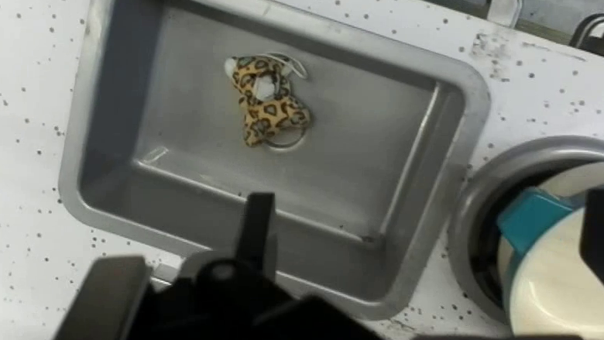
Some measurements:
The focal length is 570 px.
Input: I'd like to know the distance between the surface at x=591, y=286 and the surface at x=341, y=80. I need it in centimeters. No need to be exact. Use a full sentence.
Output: In the real scene, the surface at x=591, y=286 and the surface at x=341, y=80 are separated by 22cm, point to point.
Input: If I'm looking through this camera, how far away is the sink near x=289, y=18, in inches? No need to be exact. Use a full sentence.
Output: In this image, the depth of the sink near x=289, y=18 is roughly 13in.
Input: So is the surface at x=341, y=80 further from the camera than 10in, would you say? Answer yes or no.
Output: Yes
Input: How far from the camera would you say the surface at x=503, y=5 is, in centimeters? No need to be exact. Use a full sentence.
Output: In this image, the depth of the surface at x=503, y=5 is roughly 43cm.
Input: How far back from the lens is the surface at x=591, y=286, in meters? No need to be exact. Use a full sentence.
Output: Relative to the camera, the surface at x=591, y=286 sits at a depth of 0.34m.
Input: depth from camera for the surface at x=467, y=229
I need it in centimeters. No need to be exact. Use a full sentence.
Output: The surface at x=467, y=229 is at a depth of 36cm.
